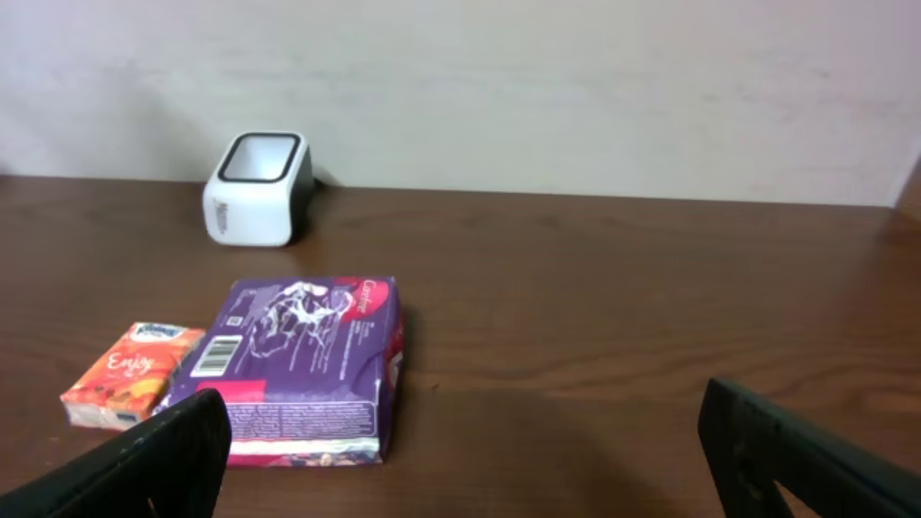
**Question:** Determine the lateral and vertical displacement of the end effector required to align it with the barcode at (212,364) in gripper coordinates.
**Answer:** Left 0.137 m; down 0.091 m

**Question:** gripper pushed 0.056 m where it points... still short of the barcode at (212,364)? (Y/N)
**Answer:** Y

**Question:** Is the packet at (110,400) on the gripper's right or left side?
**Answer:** Left

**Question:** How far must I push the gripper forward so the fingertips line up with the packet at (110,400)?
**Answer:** 0.136 m

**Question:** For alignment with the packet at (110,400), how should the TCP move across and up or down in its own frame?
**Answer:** Left 0.202 m; down 0.116 m

